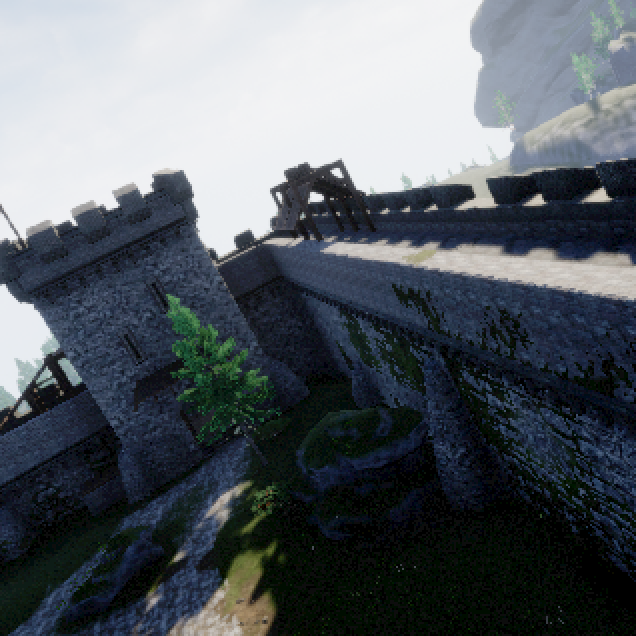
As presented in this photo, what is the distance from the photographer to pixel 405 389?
31.4m

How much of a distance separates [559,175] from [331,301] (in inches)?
818

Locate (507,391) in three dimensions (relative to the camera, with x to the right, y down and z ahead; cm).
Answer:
(572, 216, 1881)

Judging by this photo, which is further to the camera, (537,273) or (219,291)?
(219,291)

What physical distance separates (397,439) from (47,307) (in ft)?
79.5

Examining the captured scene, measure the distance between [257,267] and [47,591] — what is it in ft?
70.7

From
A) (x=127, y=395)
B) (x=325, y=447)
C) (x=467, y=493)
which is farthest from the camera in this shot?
(x=127, y=395)

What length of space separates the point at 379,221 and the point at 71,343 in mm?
20588

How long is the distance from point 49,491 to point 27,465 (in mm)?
2371

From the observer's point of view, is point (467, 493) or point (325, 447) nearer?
point (467, 493)

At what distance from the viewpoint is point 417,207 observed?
28.1 metres

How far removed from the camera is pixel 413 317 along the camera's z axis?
71.9ft

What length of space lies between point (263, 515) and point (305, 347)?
17353 mm

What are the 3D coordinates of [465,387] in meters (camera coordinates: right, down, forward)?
(5.28, 2.39, 22.43)

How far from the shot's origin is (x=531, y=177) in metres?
20.0

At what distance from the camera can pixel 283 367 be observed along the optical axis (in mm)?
45186

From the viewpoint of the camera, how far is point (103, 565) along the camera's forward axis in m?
35.0

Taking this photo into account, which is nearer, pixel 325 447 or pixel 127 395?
pixel 325 447

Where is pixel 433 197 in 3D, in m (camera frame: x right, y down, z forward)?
(4.84, -5.08, 25.90)

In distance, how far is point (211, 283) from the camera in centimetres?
4324

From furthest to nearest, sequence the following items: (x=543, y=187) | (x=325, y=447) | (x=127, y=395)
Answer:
1. (x=127, y=395)
2. (x=325, y=447)
3. (x=543, y=187)

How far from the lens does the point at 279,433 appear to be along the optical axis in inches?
1625

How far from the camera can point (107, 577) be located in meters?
32.9
